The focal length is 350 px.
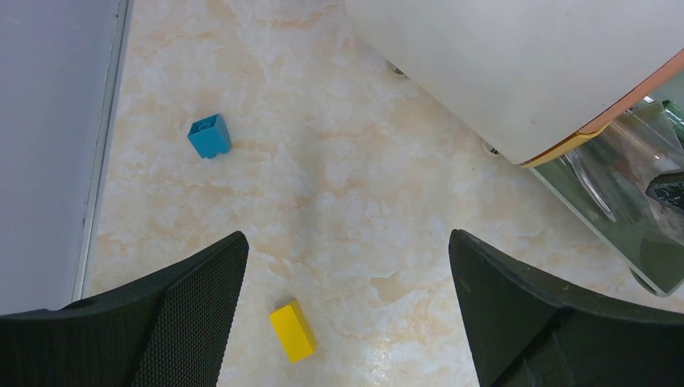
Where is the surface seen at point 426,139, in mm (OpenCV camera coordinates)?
(80, -55, 356)

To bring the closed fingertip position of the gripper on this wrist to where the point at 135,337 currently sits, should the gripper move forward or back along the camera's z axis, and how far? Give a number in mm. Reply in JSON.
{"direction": "back", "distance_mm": 78}

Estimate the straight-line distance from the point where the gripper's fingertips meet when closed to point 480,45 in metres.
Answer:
0.120

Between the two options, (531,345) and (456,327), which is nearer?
(531,345)

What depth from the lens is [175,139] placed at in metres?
0.384

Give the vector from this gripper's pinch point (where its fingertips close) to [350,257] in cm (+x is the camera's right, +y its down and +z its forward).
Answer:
(0.3, 4.5, 20.3)

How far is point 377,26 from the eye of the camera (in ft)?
0.757

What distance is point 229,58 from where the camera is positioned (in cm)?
38.7

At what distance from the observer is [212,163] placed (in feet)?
1.235

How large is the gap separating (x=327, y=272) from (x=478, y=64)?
0.241m

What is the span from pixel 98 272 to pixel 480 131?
0.411 meters

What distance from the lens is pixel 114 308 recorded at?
0.227 feet

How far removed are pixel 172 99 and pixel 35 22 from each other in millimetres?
149

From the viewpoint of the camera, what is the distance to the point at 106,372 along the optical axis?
0.063 m

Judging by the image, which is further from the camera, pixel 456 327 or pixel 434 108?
pixel 434 108

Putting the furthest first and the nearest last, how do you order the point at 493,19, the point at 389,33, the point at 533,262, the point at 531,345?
the point at 533,262 → the point at 389,33 → the point at 493,19 → the point at 531,345

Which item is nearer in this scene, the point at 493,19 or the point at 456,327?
the point at 493,19

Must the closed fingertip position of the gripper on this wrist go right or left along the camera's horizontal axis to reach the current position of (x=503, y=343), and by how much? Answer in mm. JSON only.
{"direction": "right", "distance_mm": 43}

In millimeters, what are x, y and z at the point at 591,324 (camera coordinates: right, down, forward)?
(44, 23, 61)

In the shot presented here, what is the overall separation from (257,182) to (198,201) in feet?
0.224

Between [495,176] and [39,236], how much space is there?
49.5cm

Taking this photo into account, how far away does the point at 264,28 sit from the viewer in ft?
1.268

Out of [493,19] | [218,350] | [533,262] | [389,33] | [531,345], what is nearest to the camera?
[531,345]

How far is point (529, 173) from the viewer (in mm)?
343

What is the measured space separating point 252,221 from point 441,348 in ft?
0.745

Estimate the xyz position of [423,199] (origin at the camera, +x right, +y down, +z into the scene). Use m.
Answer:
(0.076, 0.006, 0.350)

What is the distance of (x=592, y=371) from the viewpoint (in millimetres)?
62
